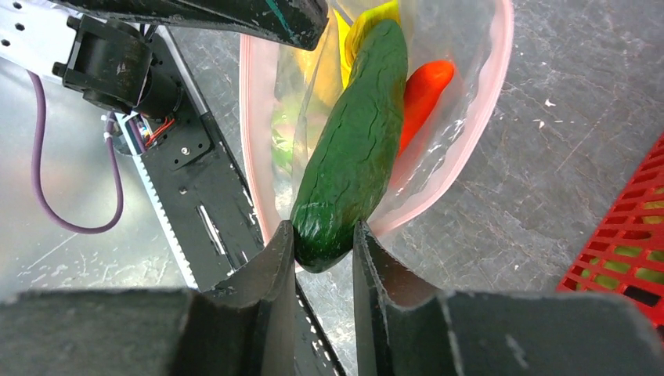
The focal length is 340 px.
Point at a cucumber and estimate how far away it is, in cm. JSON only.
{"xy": [353, 156], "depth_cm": 14.5}
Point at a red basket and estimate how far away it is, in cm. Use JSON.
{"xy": [618, 264], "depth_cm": 26.7}
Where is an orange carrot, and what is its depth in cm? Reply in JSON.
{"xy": [427, 82], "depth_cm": 18.9}
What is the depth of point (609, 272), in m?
0.268
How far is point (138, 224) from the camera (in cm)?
46.1
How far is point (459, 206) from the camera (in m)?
0.380
